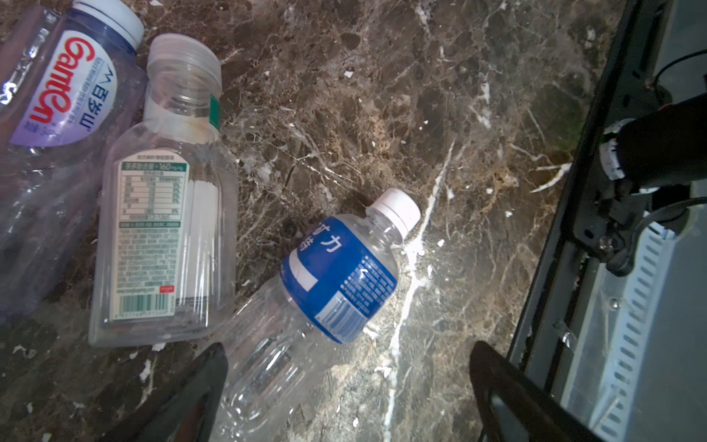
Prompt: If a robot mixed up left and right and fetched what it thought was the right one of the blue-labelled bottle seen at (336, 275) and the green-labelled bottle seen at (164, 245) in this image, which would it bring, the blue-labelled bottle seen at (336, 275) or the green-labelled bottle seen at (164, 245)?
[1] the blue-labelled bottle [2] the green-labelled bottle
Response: 2

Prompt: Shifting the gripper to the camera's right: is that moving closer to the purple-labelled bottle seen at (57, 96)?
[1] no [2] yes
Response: 1

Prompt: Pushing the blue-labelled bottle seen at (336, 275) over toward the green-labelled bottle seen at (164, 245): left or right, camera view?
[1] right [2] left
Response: 2

